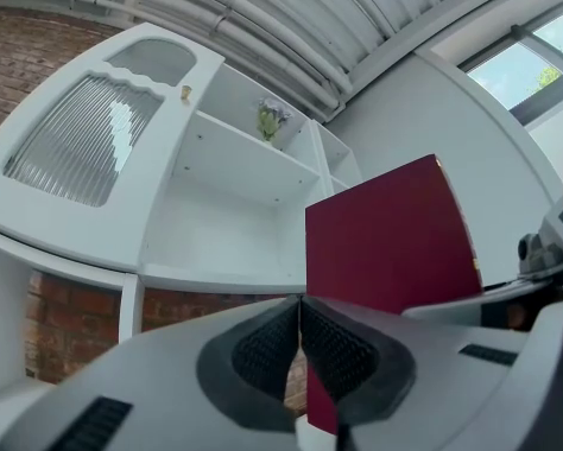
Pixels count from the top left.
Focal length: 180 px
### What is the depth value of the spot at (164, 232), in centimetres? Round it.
43 cm

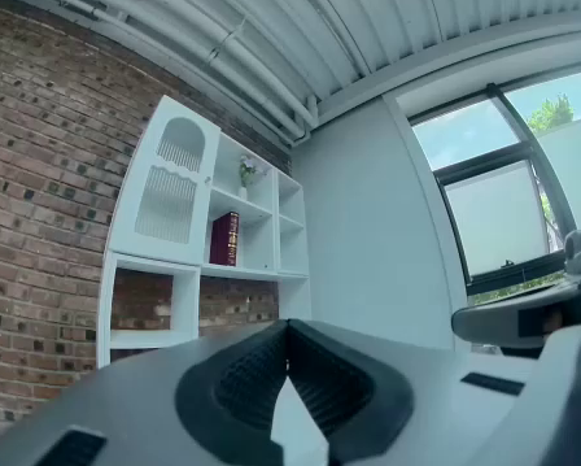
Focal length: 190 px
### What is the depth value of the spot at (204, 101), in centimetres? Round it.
118 cm

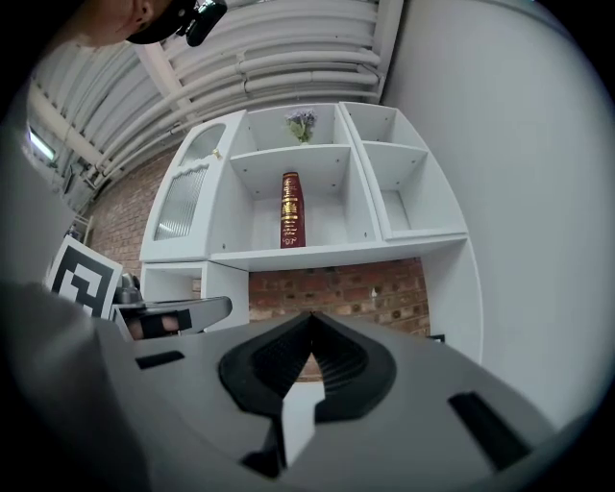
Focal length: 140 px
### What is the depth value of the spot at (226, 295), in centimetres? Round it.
35 cm

